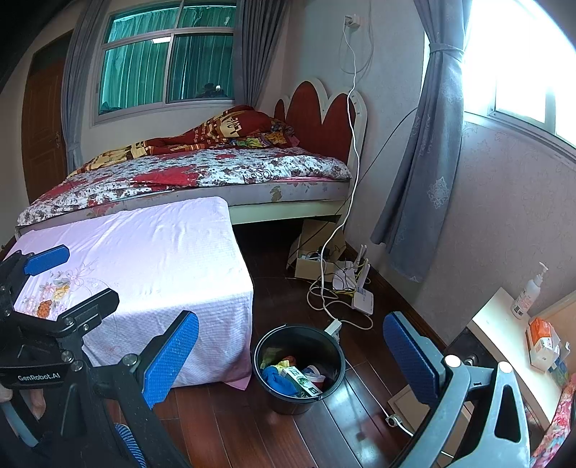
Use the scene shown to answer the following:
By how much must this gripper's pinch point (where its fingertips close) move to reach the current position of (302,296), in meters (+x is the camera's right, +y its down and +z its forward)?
(0.056, 0.189, 0.909)

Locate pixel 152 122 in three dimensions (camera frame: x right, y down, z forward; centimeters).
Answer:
(-134.1, -123.1, 158.0)

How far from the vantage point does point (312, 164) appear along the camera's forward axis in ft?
3.423

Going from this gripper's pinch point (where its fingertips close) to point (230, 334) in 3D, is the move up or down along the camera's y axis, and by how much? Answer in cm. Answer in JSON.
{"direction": "down", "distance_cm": 16.9}

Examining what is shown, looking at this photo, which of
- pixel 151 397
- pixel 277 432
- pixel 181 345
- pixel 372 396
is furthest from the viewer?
pixel 372 396

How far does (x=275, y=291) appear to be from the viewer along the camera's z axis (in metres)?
1.046

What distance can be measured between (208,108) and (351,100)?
1.507 meters

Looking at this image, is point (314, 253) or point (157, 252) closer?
point (157, 252)

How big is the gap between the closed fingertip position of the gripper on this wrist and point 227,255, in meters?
0.424

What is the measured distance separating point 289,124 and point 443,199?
152.1 centimetres

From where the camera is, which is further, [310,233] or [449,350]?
[310,233]

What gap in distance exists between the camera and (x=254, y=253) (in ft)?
4.206

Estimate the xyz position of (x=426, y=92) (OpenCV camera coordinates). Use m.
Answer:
(0.473, -0.546, 0.516)

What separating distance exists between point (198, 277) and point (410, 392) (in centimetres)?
66.7

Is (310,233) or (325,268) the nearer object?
(325,268)

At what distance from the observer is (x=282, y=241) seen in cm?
142.0

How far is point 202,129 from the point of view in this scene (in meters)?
1.628

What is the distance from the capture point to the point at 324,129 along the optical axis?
1265 millimetres

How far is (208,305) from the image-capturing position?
0.419 m

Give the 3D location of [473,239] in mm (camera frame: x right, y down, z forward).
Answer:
(660, -34, 596)

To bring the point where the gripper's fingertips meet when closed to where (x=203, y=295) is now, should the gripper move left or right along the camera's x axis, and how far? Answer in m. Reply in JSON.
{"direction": "left", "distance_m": 0.177}

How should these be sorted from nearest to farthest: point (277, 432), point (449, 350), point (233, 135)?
point (449, 350) < point (277, 432) < point (233, 135)

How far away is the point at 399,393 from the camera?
1.822 feet

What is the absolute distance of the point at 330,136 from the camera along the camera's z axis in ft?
4.006

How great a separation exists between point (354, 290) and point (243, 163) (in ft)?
2.747

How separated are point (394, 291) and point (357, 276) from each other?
21.0 centimetres

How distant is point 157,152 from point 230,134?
22.34 inches
